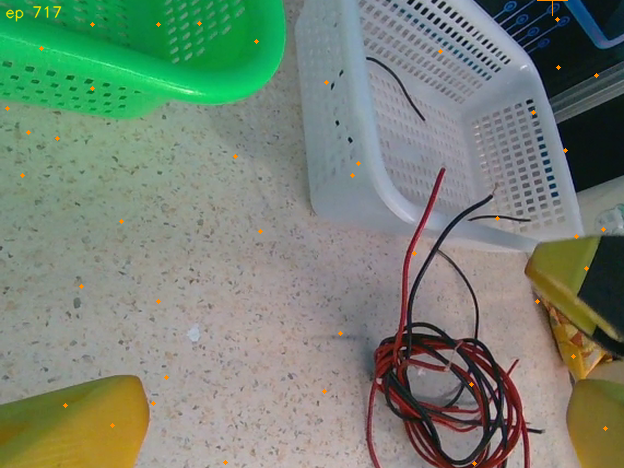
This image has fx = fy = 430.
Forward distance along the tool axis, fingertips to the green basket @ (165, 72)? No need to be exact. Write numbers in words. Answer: Twelve centimetres.
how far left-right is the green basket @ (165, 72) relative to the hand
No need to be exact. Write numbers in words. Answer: Left by eight centimetres.
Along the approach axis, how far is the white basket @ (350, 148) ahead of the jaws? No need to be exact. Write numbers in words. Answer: Nineteen centimetres.
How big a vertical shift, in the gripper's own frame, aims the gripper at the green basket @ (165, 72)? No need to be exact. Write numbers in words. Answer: Up by six centimetres.
